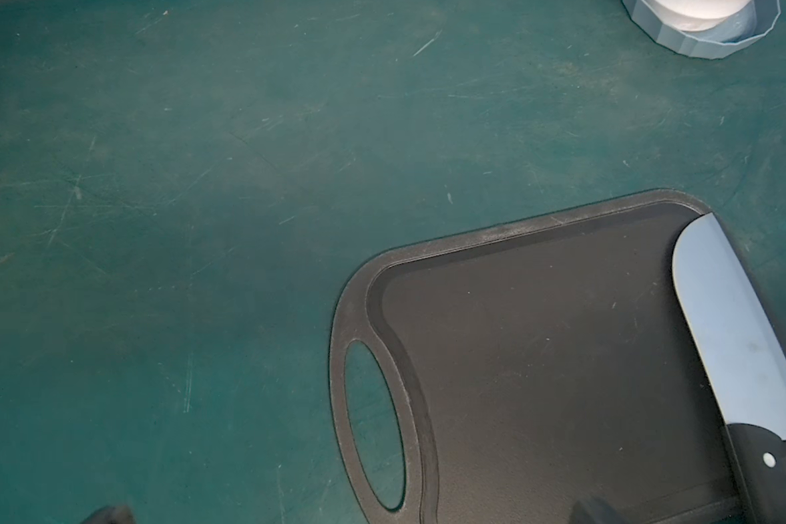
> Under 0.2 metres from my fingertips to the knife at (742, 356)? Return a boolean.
False
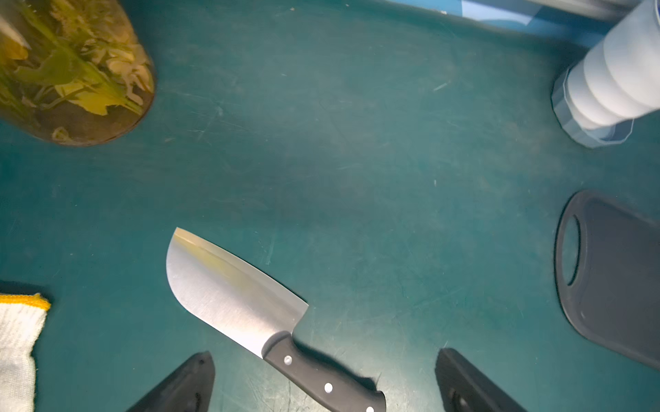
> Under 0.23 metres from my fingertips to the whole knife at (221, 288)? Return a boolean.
True
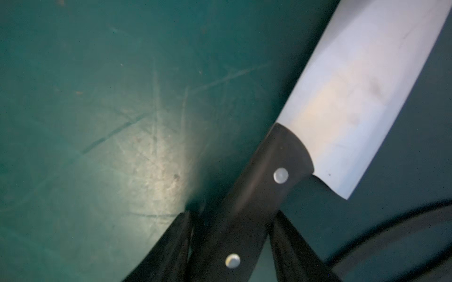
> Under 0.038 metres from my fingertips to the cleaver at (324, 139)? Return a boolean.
False
